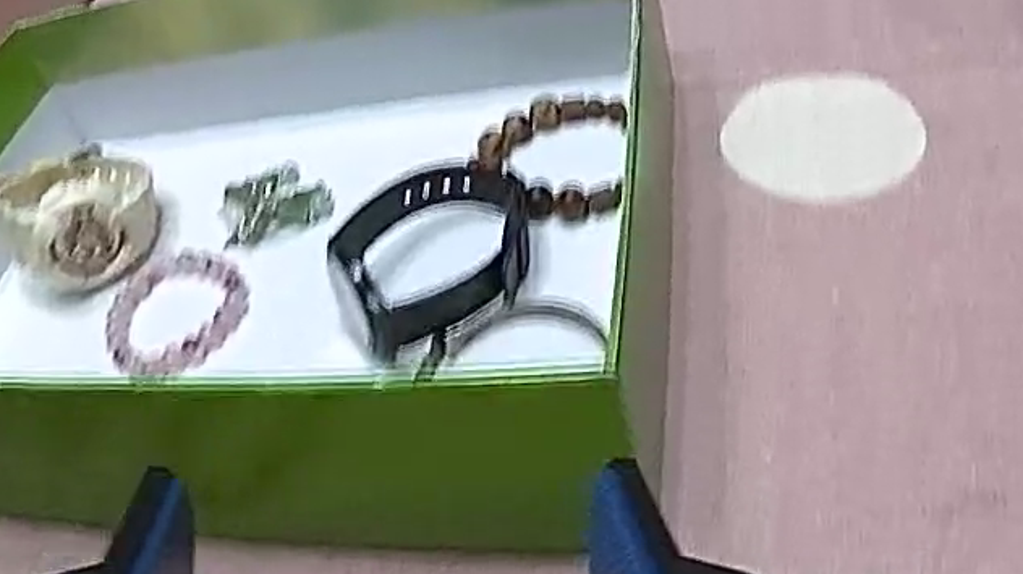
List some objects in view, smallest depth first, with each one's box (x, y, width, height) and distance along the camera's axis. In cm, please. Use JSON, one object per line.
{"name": "black smart band", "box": [327, 163, 202, 201], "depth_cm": 29.0}
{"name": "brown bead bracelet", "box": [474, 94, 154, 129], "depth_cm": 35.9}

